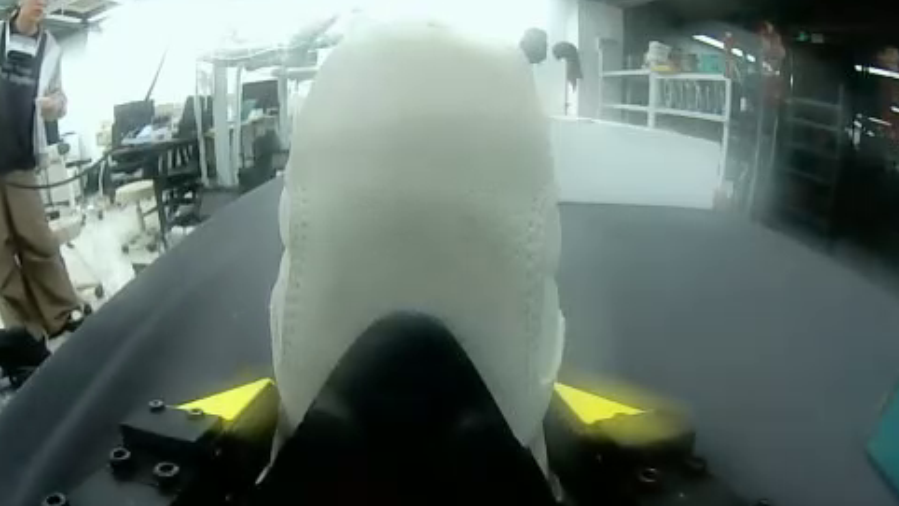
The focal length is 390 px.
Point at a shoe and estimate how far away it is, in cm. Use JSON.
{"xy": [418, 208], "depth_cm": 7.3}
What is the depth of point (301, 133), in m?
0.078
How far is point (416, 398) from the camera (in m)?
0.068
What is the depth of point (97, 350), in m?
0.153
